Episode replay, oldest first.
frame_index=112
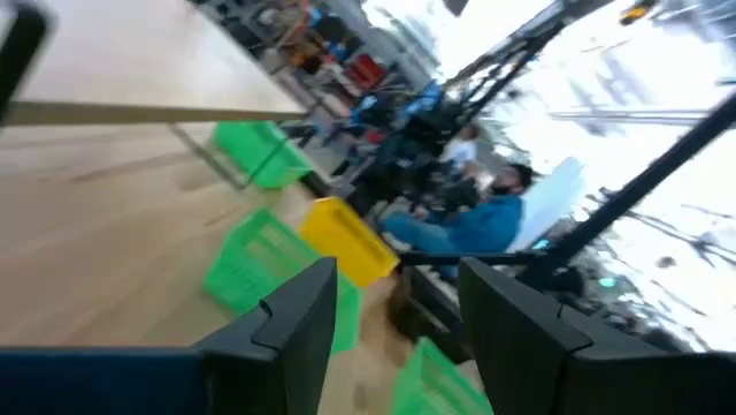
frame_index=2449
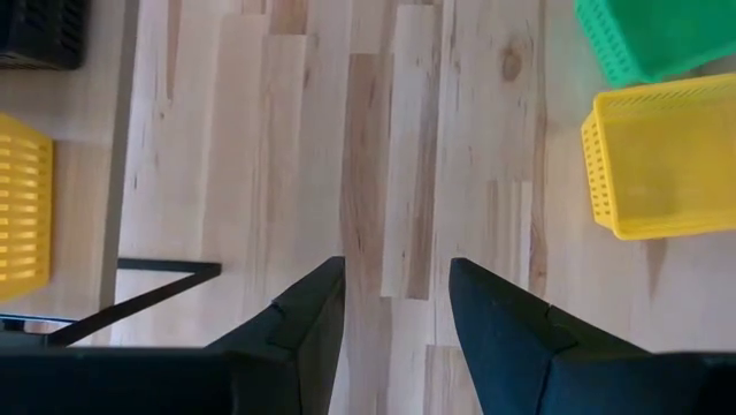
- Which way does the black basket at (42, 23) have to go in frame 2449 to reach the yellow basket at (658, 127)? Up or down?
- down
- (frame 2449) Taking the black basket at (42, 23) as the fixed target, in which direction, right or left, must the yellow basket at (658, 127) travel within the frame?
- left
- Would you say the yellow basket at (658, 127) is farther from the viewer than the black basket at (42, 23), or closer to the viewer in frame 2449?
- farther
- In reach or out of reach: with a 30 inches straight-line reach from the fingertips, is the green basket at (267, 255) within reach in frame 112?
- yes
